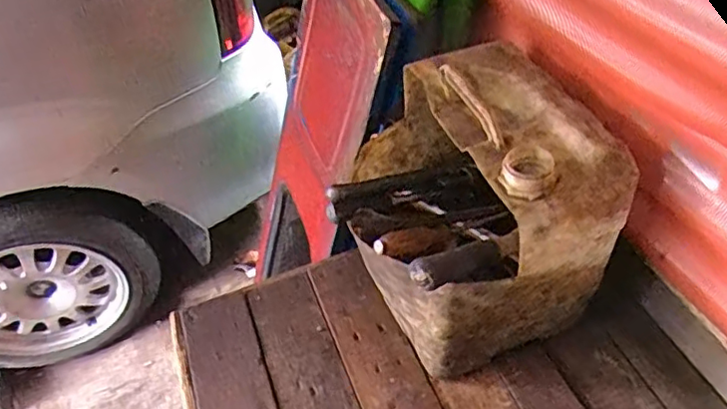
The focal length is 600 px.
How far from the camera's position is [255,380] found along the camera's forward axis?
78.8 centimetres

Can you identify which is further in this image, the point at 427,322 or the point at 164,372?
the point at 164,372

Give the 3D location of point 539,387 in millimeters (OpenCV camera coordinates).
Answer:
(224, 234, 771)

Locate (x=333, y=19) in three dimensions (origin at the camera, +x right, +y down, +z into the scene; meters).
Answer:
(-0.047, -0.291, 0.949)

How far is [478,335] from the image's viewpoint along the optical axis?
2.367 ft

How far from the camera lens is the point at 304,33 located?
109.4 cm

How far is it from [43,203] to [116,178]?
0.15m

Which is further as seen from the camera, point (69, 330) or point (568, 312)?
point (69, 330)

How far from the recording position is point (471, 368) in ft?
2.53

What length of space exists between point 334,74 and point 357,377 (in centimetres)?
48.9

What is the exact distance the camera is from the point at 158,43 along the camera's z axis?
1.23 metres

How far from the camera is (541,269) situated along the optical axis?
65.0 centimetres

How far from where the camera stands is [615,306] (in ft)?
2.64

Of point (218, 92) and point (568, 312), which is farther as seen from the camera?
point (218, 92)

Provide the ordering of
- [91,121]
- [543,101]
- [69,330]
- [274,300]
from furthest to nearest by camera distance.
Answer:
[69,330] → [91,121] → [274,300] → [543,101]

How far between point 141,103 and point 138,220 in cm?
31.1

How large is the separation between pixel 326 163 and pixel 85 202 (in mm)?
656

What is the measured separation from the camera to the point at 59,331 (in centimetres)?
156.3

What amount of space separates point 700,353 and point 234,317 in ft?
2.01

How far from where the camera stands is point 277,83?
1446 millimetres

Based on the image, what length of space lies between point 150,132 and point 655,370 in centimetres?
108.4

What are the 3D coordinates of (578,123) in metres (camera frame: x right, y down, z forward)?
(0.232, -0.088, 0.651)

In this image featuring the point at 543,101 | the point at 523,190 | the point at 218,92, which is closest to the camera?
the point at 523,190
